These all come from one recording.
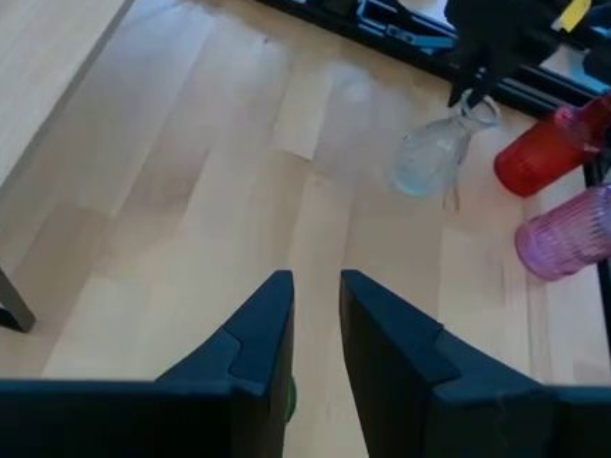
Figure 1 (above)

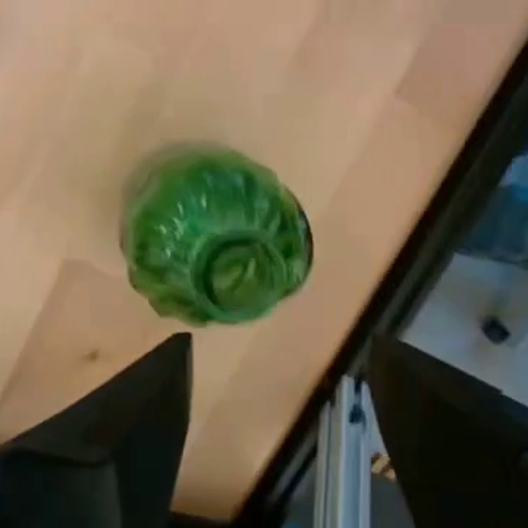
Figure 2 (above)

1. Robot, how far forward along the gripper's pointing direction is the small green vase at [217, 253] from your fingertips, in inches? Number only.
1.7
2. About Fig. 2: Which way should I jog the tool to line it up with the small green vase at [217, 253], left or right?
left
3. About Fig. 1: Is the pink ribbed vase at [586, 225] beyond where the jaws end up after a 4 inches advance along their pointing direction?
yes
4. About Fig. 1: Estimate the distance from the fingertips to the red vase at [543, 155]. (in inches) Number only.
17.2
